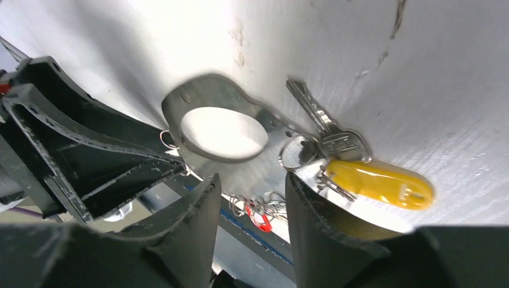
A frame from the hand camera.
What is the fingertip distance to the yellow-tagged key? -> It's 7 centimetres.
